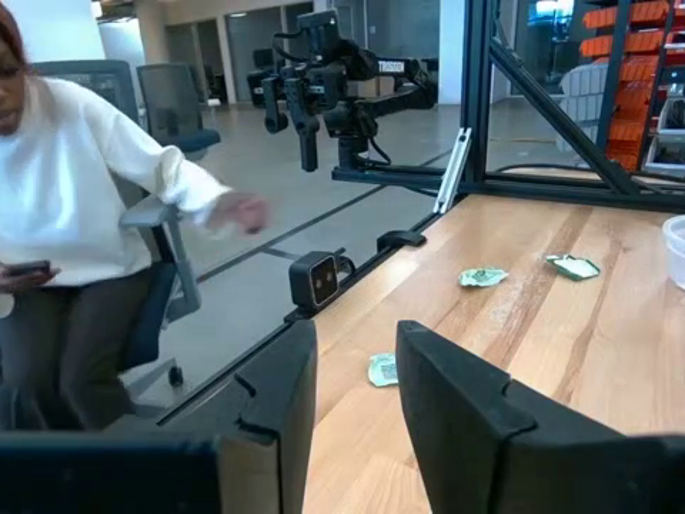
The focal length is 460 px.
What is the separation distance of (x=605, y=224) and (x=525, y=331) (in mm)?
303

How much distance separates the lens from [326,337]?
41.8 centimetres

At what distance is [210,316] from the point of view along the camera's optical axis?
2148mm

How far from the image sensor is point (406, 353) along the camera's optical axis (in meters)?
0.10

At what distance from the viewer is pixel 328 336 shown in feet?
1.38

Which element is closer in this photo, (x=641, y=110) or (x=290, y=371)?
(x=290, y=371)

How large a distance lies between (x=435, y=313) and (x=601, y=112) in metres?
2.43

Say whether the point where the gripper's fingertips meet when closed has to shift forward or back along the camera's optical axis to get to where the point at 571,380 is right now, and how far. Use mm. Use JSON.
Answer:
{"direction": "forward", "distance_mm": 240}

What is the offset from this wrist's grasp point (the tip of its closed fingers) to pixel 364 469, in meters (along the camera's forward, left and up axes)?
(0.174, -0.010, -0.111)

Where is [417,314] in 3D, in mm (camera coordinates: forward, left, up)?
(446, -70, -55)

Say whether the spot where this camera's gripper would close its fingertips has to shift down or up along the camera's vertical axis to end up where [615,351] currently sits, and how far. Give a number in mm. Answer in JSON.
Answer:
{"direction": "down", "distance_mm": 56}

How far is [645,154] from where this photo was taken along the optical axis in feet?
7.39

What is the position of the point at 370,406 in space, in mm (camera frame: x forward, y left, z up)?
(335, -19, -108)

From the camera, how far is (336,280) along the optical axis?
1.582 ft

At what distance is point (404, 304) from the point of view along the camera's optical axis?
1.524ft

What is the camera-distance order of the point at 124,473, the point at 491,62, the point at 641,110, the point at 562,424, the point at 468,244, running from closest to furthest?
the point at 124,473, the point at 562,424, the point at 468,244, the point at 491,62, the point at 641,110

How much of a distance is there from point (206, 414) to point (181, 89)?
391.9 cm

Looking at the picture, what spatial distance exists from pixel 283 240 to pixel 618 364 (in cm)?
271.1

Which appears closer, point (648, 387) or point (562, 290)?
point (648, 387)

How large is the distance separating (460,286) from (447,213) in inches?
9.10

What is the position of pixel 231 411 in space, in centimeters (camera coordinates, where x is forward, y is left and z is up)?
(6.2, 1.5, -2.1)

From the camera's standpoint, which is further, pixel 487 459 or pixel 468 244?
pixel 468 244

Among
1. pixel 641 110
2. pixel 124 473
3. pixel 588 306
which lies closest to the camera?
pixel 124 473

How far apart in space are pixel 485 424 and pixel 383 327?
367 mm

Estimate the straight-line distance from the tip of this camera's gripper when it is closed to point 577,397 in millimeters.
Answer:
288

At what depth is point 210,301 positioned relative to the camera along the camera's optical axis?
7.447 ft

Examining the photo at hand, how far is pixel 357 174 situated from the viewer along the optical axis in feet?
2.94
